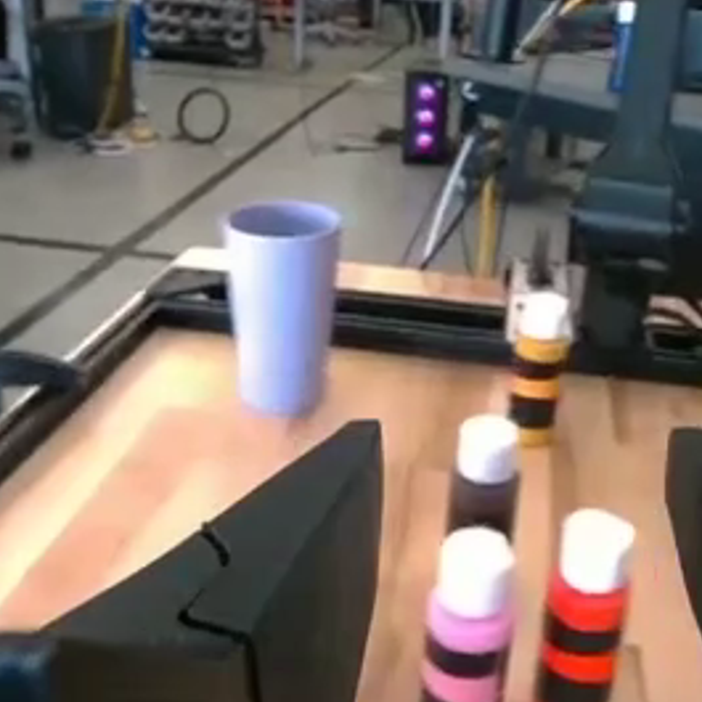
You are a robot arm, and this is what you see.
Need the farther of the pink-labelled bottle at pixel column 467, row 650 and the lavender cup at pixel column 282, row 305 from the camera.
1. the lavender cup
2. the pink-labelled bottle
1
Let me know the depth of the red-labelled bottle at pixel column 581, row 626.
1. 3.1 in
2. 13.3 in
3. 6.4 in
2
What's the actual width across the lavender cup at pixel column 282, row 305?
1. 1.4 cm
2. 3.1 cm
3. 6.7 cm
3
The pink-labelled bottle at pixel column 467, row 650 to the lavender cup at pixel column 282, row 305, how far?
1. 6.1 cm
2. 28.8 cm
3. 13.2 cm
2
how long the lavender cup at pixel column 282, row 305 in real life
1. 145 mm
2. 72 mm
1
